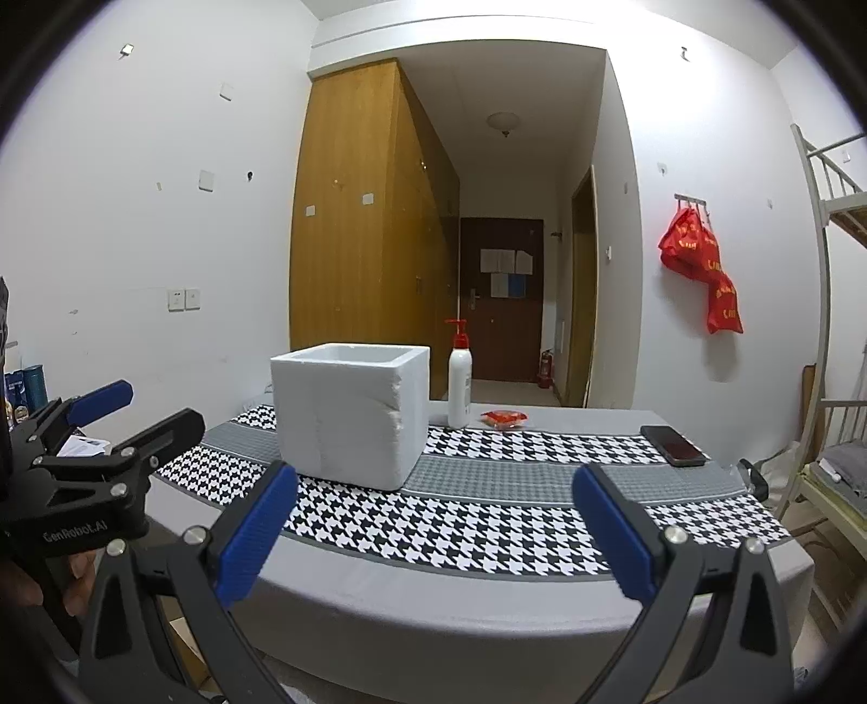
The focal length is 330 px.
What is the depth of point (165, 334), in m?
0.968
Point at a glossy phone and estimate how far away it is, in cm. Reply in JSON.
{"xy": [673, 445], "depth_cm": 45.9}
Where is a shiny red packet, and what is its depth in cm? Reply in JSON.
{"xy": [504, 418], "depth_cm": 60.3}
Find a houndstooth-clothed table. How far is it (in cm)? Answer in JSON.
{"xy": [434, 520], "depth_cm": 34.0}
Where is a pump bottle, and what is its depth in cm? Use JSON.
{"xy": [459, 385], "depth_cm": 59.5}
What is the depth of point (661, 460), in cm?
43.8
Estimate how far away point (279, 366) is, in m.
0.390
